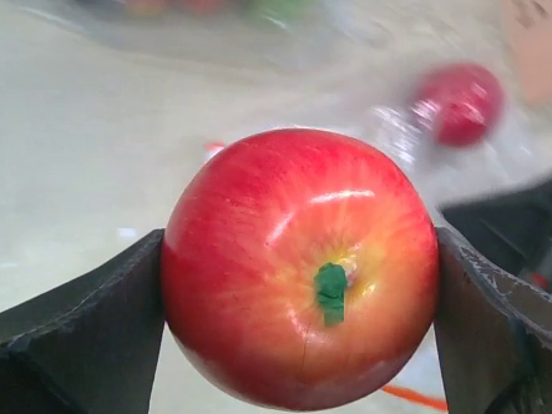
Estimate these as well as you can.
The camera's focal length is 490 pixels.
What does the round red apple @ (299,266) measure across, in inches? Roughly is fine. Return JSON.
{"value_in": 3}
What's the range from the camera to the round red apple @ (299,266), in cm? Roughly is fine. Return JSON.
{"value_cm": 11}
